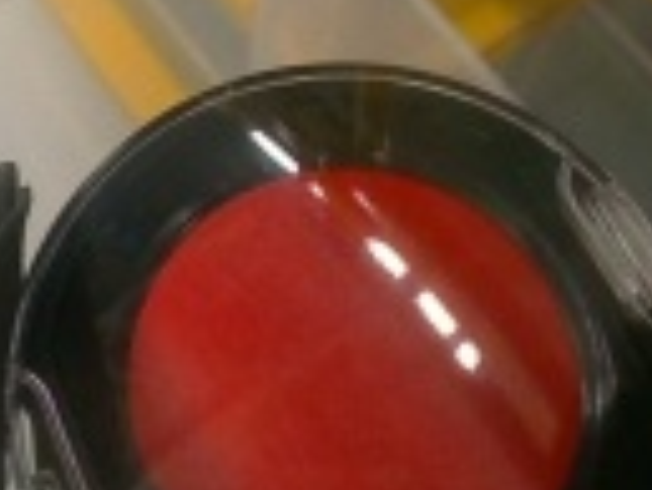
Seen from the camera, the point at column 533, row 436 lies at a depth of 8.5 cm.
Measured point to point, the point at column 548, row 416 and the point at column 341, row 482 are 1.6 cm apart.
Taking depth into account, the point at column 568, row 285 and the point at column 7, row 108 are 7.3 cm apart.
Looking through the camera, the point at column 548, row 416 is about 8.5 cm away.
distance from the point at column 619, row 255 to the point at column 533, row 436 is roughly 1.6 cm
